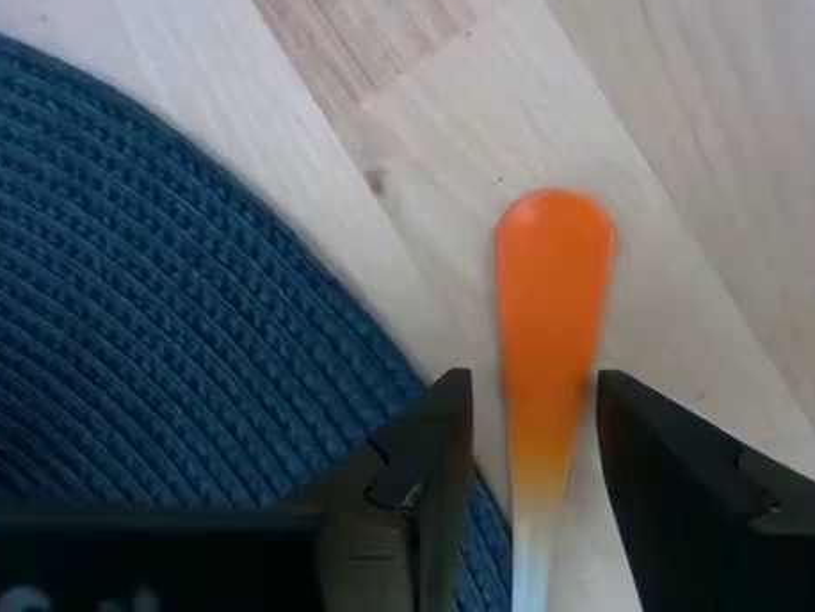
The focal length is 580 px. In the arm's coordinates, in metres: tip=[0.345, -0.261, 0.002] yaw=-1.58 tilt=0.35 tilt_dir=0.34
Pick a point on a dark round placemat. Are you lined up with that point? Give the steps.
Dark round placemat: pixel (72, 328)
Spot straight below the gripper: (523, 388)
Error right in the picture ≈ -0.102 m
Error up in the picture ≈ 0.012 m
Picture right, in the arm's axes = (cos(yaw), sin(yaw)) = (cos(-1.58), sin(-1.58)) = (-0.009, -1.000)
Picture up, in the arm's axes = (-sin(yaw), cos(yaw)) = (1.000, -0.009)
Move = error right × picture right + error up × picture up = -0.102 × (-0.009, -1.000) + 0.012 × (1.000, -0.009) = (0.013, 0.102) m
Goal = tip + move = (0.345, -0.261) + (0.013, 0.102) = (0.358, -0.159) m
Length of the move = √(0.013² + 0.102²) = 0.103 m
Lined up (within 0.02 m)? 0.103 ≥ 0.02, so no
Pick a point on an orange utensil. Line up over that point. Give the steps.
Orange utensil: pixel (552, 292)
Spot straight below the gripper: (523, 388)
Error right in the picture ≈ 0.006 m
Error up in the picture ≈ 0.020 m
Picture right, in the arm's axes = (cos(yaw), sin(yaw)) = (cos(-1.58), sin(-1.58)) = (-0.009, -1.000)
Picture up, in the arm's axes = (-sin(yaw), cos(yaw)) = (1.000, -0.009)
Move = error right × picture right + error up × picture up = 0.006 × (-0.009, -1.000) + 0.020 × (1.000, -0.009) = (0.020, -0.006) m
Goal = tip + move = (0.345, -0.261) + (0.020, -0.006) = (0.365, -0.267) m
Length of the move = √(0.020² + (-0.006)²) = 0.021 m
Already lined up (within 0.02 m)? 0.021 ≥ 0.02, so no
